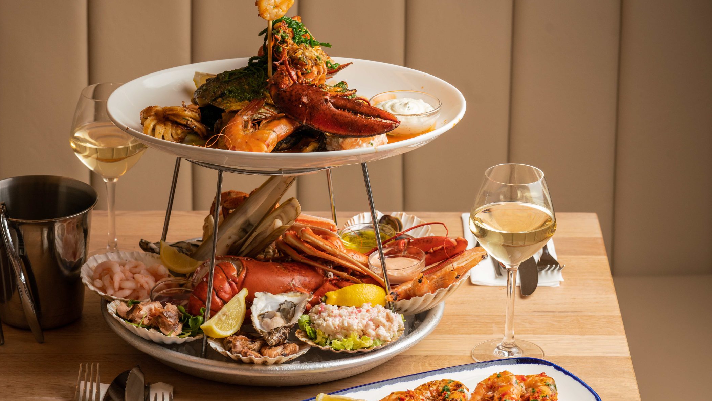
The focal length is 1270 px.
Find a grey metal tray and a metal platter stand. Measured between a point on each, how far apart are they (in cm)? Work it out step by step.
Grey metal tray: at (276, 373), depth ≈ 127.4 cm
Metal platter stand: at (265, 173), depth ≈ 128.2 cm
Difference across the image ≈ 20.0 cm
Depth difference = 128.2 - 127.4 = 0.8 cm
Total distance = √(difference across the image² + depth difference²) = √(20.0² + 0.8²) = 20.0 cm
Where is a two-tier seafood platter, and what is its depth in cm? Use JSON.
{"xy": [265, 235], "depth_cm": 144.8}
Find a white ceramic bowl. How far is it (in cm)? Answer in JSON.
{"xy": [354, 75], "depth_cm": 152.3}
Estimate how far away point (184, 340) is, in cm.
132.0
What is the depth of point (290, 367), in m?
1.278
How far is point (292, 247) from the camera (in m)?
1.439
